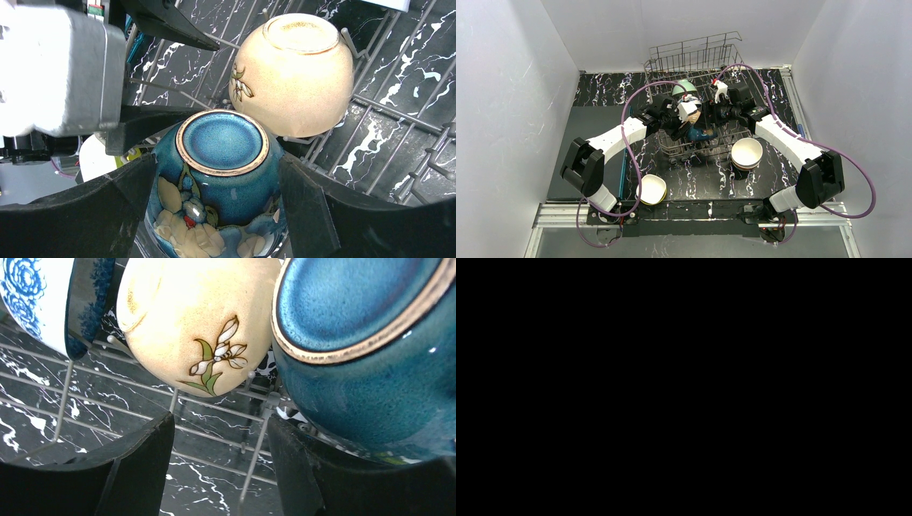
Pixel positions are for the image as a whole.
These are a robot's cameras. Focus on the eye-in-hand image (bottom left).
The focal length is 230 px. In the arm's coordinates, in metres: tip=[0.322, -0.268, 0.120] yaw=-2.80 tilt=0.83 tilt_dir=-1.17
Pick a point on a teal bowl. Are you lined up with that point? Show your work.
Teal bowl: pixel (370, 349)
Going straight down, the gripper lands at: (227, 401)
Gap right in the image: about 0.047 m
Gap up in the image: about 0.033 m
Image right, in the arm's axes = (cos(yaw), sin(yaw)) = (cos(-2.80), sin(-2.80)) = (-0.942, -0.335)
Image up, in the arm's axes = (-sin(yaw), cos(yaw)) = (0.335, -0.942)
Move = gap right * image right + gap up * image up = 0.047 * (-0.942, -0.335) + 0.033 * (0.335, -0.942) = (-0.033, -0.047) m
New position = tip + move = (0.322, -0.268) + (-0.033, -0.047) = (0.289, -0.315) m
Distance to move = sqrt((-0.033)^2 + (-0.047)^2) = 0.057 m
Lined up (within 0.02 m)? 0.057 >= 0.02, so no
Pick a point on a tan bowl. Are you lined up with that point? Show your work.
Tan bowl: pixel (199, 322)
Going straight down, the gripper lands at: (227, 401)
Gap right in the image: about -0.009 m
Gap up in the image: about 0.053 m
Image right, in the arm's axes = (cos(yaw), sin(yaw)) = (cos(-2.80), sin(-2.80)) = (-0.942, -0.335)
Image up, in the arm's axes = (-sin(yaw), cos(yaw)) = (0.335, -0.942)
Move = gap right * image right + gap up * image up = -0.009 * (-0.942, -0.335) + 0.053 * (0.335, -0.942) = (0.026, -0.047) m
New position = tip + move = (0.322, -0.268) + (0.026, -0.047) = (0.348, -0.315) m
Distance to move = sqrt(0.026^2 + (-0.047)^2) = 0.054 m
Lined up (within 0.02 m)? 0.054 >= 0.02, so no
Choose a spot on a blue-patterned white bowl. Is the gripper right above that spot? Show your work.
Blue-patterned white bowl: pixel (37, 301)
Going straight down, the gripper lands at: (227, 401)
Gap right in the image: about -0.101 m
Gap up in the image: about 0.067 m
Image right, in the arm's axes = (cos(yaw), sin(yaw)) = (cos(-2.80), sin(-2.80)) = (-0.942, -0.335)
Image up, in the arm's axes = (-sin(yaw), cos(yaw)) = (0.335, -0.942)
Move = gap right * image right + gap up * image up = -0.101 * (-0.942, -0.335) + 0.067 * (0.335, -0.942) = (0.118, -0.029) m
New position = tip + move = (0.322, -0.268) + (0.118, -0.029) = (0.440, -0.297) m
Distance to move = sqrt(0.118^2 + (-0.029)^2) = 0.122 m
Lined up (within 0.02 m)? 0.122 >= 0.02, so no
